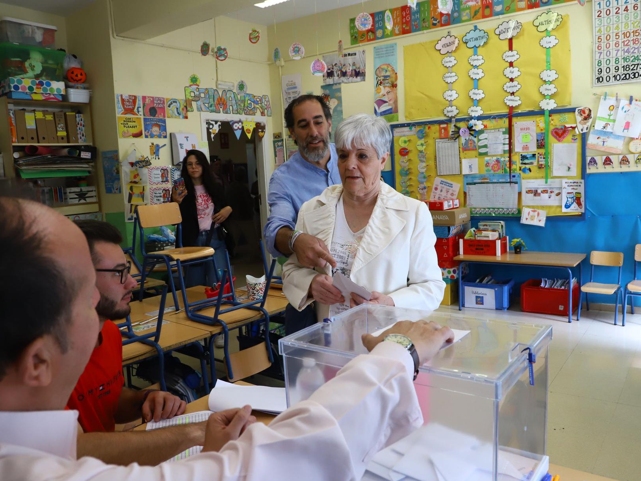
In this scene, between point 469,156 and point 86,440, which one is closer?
point 86,440

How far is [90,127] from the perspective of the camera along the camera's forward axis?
18.7ft

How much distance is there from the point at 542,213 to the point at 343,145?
419 centimetres

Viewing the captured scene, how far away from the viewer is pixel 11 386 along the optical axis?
61 centimetres

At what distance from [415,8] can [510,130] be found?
1779 millimetres

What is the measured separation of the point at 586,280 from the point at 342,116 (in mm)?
3405

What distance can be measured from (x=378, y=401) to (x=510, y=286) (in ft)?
16.6

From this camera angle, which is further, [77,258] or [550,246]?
[550,246]

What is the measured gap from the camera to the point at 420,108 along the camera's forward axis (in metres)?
5.94

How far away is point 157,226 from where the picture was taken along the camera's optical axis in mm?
4821

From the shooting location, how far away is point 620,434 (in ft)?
9.21

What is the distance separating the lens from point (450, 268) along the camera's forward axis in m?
5.63

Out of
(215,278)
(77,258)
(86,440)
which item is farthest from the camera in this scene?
(215,278)

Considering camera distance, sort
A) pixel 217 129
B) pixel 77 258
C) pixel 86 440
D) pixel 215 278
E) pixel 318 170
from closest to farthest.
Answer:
pixel 77 258 < pixel 86 440 < pixel 318 170 < pixel 215 278 < pixel 217 129

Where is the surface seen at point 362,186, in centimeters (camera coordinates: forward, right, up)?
(185, 15, 19)

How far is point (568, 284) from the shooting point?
16.5 ft

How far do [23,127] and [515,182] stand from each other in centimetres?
500

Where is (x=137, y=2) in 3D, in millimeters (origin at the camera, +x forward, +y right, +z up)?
(5128, -1799, 2341)

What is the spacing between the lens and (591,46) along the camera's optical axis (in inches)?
194

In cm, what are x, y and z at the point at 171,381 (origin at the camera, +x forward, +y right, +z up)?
(309, -88, -84)

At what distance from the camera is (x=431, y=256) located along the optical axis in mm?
1797

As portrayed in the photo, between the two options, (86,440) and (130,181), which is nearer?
(86,440)

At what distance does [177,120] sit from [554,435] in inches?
194
